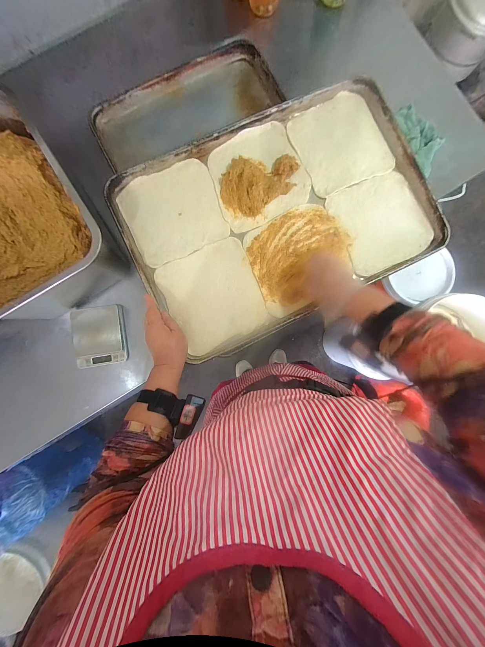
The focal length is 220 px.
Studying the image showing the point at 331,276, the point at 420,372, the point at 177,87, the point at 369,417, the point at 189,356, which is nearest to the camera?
the point at 369,417

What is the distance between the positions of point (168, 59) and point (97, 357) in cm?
75.0

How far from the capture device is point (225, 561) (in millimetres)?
145

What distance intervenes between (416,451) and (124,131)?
2.373 ft

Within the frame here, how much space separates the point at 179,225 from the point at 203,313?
0.614ft

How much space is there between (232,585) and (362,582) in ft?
0.257

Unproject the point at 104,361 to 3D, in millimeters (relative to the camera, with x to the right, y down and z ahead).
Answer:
(-295, 81, 477)

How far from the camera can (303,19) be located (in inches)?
22.09

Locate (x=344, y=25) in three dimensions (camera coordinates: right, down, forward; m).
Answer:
(0.277, -0.810, 0.605)

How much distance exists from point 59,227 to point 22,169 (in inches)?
3.97

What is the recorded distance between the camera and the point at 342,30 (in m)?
0.612

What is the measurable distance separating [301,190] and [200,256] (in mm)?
252

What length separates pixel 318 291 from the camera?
393mm

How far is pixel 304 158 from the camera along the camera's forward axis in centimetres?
47.0

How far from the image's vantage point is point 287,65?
55.2 cm

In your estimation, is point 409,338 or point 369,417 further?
point 409,338

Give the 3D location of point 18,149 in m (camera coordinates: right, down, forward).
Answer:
(-0.404, -0.312, 0.401)

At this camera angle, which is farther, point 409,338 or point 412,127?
point 412,127

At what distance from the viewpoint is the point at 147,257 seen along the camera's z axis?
17.86 inches

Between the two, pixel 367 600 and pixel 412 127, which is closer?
pixel 367 600

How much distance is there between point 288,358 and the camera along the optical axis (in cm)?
129.2

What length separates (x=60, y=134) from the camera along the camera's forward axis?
1.610 ft

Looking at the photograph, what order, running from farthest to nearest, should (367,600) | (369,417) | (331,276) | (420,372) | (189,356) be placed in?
(189,356), (331,276), (420,372), (369,417), (367,600)
